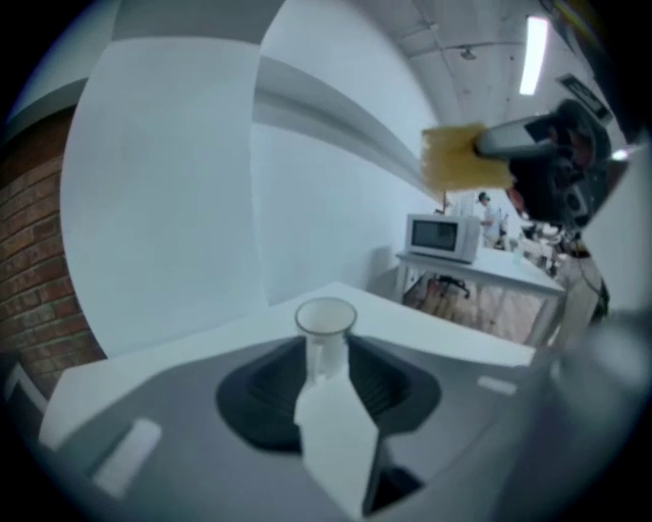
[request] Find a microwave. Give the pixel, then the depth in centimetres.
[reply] [442, 237], 74.5 centimeters
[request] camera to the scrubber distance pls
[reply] 9.1 centimeters
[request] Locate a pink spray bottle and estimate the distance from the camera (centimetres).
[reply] This image doesn't seem to have a pink spray bottle in it.
